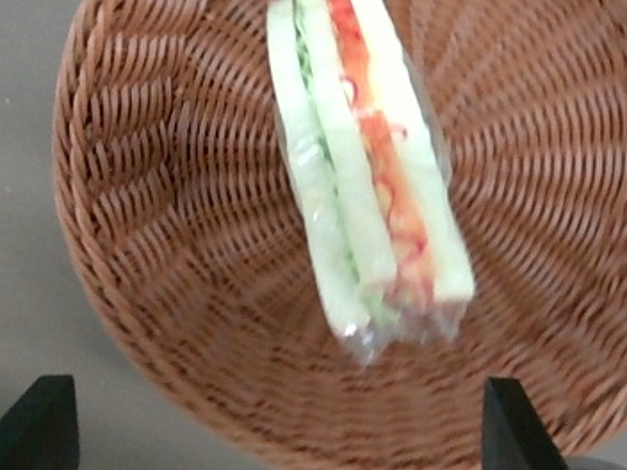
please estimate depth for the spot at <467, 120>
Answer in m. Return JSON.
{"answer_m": 0.303}
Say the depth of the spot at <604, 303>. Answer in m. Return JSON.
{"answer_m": 0.318}
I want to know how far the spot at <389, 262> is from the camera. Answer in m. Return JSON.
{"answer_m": 0.212}
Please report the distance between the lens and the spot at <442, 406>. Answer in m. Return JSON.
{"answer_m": 0.334}
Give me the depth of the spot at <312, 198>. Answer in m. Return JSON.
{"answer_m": 0.230}
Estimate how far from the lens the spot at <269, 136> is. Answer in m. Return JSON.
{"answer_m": 0.315}
